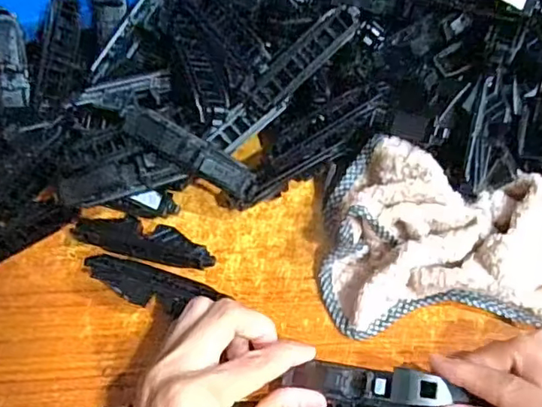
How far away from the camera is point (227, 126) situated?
1.103 feet

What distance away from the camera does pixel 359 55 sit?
340 mm

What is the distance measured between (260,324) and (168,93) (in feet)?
0.496

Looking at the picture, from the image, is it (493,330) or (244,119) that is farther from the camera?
(244,119)

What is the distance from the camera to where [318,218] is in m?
0.338

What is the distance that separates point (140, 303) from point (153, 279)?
1.5 cm

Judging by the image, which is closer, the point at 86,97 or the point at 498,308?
the point at 498,308

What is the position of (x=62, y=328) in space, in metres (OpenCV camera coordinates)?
(-0.116, 0.071, 0.323)

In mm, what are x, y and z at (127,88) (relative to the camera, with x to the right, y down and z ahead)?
(-83, -67, 339)

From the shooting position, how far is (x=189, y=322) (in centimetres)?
27.9

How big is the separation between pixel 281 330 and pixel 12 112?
20.5 centimetres

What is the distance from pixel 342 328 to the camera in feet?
1.006

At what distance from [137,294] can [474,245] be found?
0.185 meters

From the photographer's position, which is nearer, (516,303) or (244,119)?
(516,303)

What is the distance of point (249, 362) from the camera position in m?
0.270

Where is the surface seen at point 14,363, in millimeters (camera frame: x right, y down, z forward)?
(-139, 87, 315)

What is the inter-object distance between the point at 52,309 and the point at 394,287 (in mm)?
194

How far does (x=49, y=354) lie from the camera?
1.039 feet

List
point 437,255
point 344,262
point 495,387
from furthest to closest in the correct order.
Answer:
1. point 344,262
2. point 437,255
3. point 495,387

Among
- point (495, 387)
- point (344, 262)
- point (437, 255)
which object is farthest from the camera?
point (344, 262)

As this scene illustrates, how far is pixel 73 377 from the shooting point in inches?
12.26

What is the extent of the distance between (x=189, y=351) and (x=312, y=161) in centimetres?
13.1

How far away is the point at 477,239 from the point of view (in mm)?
289
